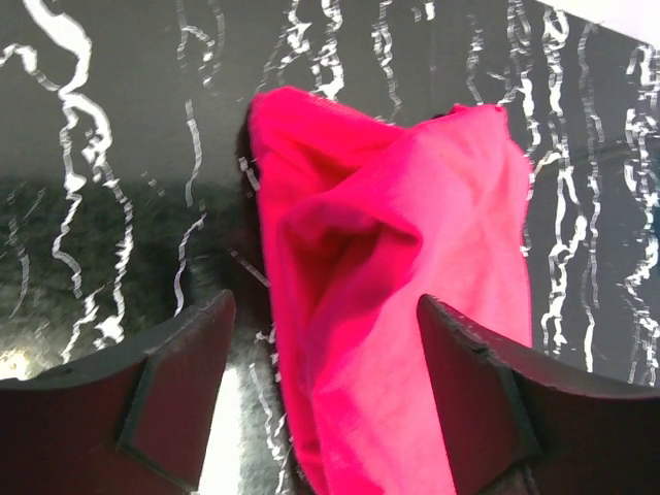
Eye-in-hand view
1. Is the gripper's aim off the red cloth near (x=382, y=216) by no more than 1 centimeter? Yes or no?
no
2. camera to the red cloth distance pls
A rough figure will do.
17 centimeters
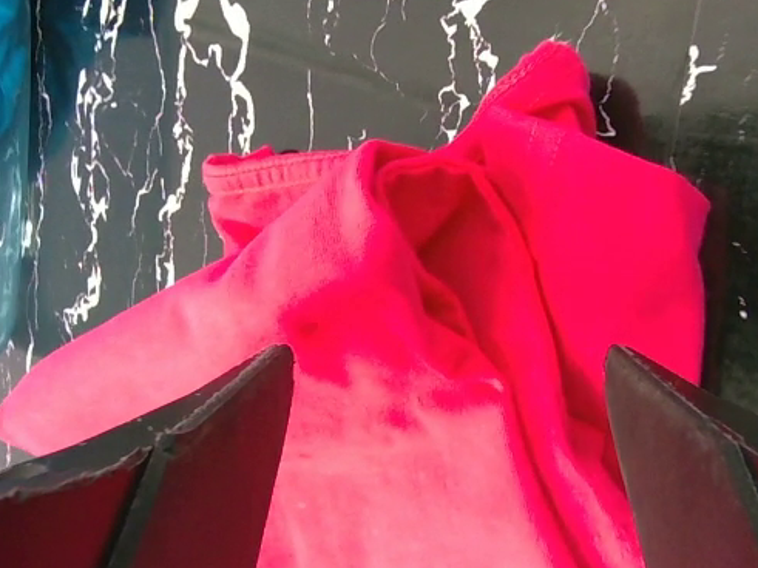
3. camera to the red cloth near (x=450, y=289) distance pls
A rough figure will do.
17 centimeters
